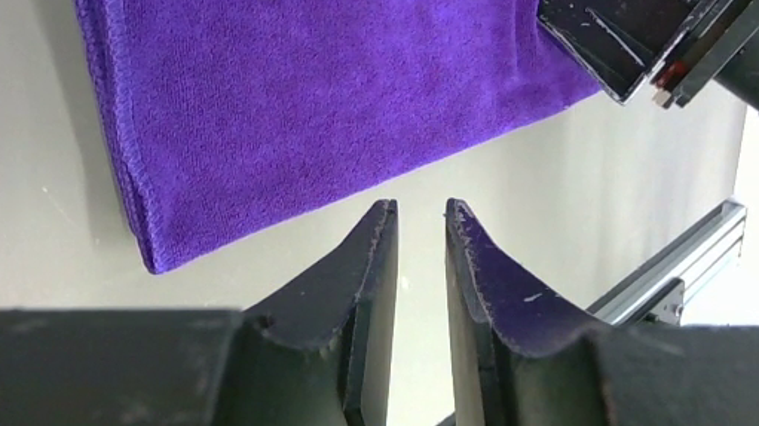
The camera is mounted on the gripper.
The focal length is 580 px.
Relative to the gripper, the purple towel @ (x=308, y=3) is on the left.
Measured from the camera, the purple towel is 22.4 centimetres away.
